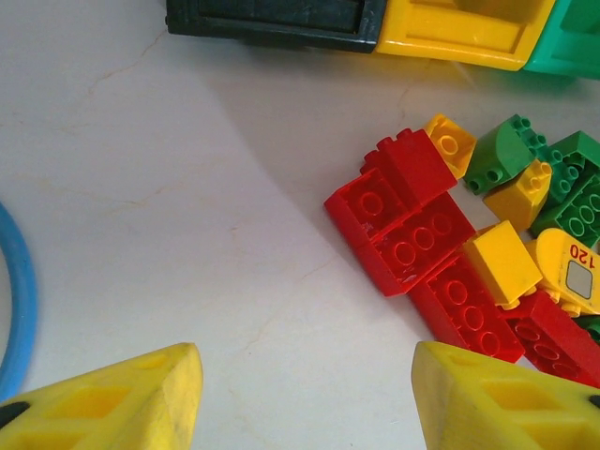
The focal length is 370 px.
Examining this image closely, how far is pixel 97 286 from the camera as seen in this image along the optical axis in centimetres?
16.6

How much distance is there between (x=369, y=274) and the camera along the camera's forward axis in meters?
0.204

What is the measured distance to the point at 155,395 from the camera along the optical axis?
0.068m

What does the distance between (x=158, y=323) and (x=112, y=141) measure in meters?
0.096

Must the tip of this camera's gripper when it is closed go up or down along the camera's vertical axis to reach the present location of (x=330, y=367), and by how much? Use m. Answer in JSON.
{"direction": "down", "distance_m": 0.038}

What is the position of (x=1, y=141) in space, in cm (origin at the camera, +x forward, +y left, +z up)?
(17.2, 14.1, 3.9)

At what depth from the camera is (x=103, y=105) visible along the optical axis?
19.1 centimetres

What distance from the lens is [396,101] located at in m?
0.254

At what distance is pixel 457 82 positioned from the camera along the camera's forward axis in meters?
0.279

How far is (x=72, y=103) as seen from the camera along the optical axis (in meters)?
0.187

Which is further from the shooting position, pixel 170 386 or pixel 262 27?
pixel 262 27

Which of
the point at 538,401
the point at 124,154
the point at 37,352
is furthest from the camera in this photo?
the point at 124,154

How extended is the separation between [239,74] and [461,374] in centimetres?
20.4

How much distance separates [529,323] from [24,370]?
244 millimetres

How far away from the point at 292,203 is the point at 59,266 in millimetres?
117

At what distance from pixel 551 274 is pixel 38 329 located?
262 mm

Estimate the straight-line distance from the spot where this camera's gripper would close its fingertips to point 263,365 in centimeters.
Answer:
9.3

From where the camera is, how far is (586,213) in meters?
0.252

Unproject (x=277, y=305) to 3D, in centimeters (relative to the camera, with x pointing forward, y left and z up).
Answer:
(18.9, 1.2, -4.1)

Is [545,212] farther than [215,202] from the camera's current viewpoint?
Yes

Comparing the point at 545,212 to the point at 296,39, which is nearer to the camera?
the point at 296,39

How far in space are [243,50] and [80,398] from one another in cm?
21.3

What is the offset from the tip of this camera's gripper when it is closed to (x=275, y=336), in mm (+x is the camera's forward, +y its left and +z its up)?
(90, 14, -21)

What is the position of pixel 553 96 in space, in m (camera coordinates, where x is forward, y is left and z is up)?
(0.311, -0.216, 0.110)

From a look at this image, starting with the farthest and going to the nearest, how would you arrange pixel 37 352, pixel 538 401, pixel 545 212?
1. pixel 545 212
2. pixel 37 352
3. pixel 538 401

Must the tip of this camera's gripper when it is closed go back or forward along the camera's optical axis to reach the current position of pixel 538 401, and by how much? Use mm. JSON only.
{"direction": "back", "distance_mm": 27}

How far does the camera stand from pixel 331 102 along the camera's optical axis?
0.237 meters
